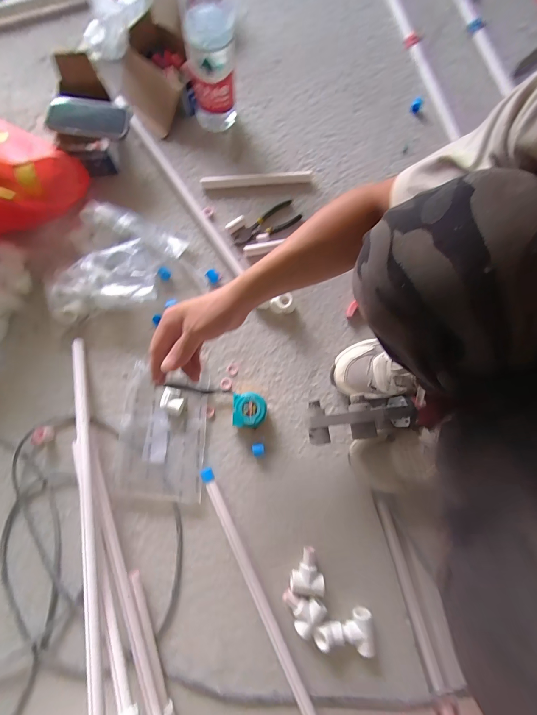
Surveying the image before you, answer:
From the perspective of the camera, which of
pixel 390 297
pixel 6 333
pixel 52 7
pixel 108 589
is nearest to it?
pixel 390 297

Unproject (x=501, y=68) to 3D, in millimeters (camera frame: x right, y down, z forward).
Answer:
(597, -747, 791)

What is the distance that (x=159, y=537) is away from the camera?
0.57 metres

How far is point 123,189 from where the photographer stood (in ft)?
2.14

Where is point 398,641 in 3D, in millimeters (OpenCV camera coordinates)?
(217, 475, 562)

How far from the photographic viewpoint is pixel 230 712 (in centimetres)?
52.9

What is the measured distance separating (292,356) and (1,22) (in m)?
1.03

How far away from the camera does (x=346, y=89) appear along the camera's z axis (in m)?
0.73

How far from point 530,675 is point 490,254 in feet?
0.70

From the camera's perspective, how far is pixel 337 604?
0.56 meters

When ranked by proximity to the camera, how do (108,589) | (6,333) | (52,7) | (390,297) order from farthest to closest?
(52,7) > (6,333) > (108,589) > (390,297)

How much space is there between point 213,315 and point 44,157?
51.3 cm

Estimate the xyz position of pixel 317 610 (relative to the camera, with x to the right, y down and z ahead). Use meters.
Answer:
(0.079, 0.413, 0.540)

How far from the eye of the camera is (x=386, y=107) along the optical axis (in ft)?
2.41

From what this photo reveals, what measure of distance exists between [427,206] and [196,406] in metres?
0.50

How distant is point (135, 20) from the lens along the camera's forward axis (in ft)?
2.06

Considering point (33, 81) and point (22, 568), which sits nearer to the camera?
point (22, 568)

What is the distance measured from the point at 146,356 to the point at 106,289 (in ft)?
0.47

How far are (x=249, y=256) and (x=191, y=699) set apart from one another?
78.2 cm

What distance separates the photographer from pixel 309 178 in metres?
0.69

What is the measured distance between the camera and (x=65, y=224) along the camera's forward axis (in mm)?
602

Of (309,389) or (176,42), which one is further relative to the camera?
(176,42)

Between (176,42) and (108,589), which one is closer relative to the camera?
(108,589)
